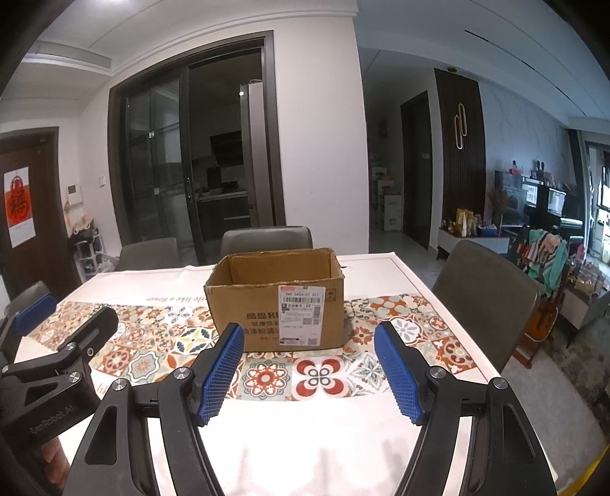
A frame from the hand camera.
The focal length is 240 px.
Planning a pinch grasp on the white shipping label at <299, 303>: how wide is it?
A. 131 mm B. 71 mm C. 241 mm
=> B. 71 mm
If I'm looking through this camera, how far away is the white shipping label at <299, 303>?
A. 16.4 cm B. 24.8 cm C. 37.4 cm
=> C. 37.4 cm
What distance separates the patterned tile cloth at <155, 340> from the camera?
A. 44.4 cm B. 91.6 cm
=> A. 44.4 cm
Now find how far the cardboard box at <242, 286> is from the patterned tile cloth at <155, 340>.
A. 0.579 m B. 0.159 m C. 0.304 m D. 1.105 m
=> C. 0.304 m
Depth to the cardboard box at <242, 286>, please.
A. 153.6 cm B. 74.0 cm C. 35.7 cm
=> C. 35.7 cm
